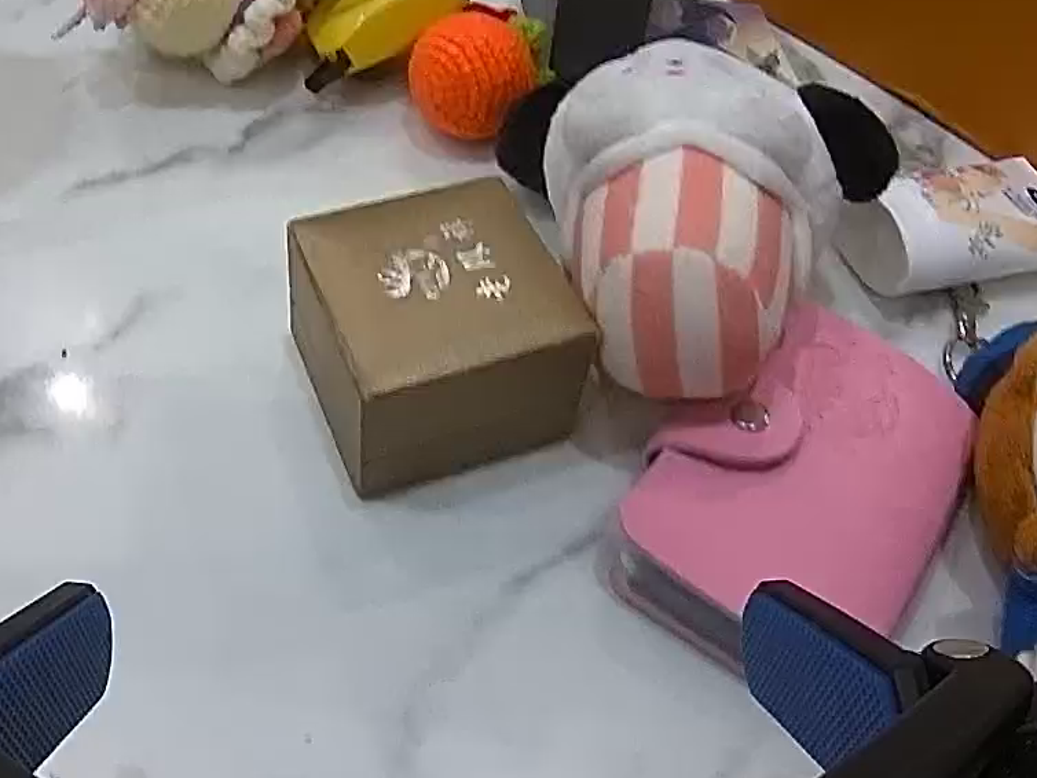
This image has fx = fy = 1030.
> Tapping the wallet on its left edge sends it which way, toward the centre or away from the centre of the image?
Away from the centre
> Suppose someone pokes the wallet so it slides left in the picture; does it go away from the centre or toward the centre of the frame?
Toward the centre
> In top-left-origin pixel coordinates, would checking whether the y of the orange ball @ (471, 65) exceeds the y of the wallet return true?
No
